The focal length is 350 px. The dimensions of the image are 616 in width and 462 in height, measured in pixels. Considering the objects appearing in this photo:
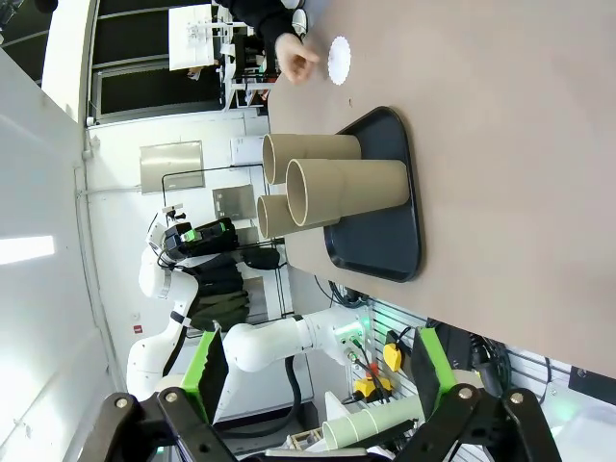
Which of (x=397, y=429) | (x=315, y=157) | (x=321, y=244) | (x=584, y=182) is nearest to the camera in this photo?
(x=584, y=182)

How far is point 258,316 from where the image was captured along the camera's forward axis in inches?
169.61

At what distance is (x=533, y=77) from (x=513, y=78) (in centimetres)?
2.5

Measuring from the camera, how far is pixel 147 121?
3793mm

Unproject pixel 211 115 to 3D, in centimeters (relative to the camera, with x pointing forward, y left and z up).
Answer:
(404.3, 122.5, 158.6)

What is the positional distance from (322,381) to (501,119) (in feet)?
13.710

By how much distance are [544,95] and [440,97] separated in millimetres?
152

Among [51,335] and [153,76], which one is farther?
[153,76]

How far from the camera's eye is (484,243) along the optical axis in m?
0.356

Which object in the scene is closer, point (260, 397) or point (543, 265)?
point (543, 265)

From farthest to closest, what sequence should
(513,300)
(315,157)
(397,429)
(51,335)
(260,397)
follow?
(260,397) → (51,335) → (397,429) → (315,157) → (513,300)

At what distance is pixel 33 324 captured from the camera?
2015 mm

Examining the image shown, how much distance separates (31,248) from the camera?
216.6 cm

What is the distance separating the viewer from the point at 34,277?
7.094 feet

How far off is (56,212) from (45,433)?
201.2 cm

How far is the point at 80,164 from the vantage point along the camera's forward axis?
343.5 cm

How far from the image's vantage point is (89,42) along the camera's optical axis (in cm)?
323.7

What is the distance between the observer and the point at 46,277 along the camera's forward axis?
7.856 feet

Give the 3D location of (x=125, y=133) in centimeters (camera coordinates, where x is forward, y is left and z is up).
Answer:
(371.1, 223.9, 133.0)

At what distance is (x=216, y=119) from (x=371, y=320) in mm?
3812

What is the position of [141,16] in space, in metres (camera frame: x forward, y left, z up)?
(3.500, 2.195, 2.937)

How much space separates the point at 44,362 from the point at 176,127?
9.922ft
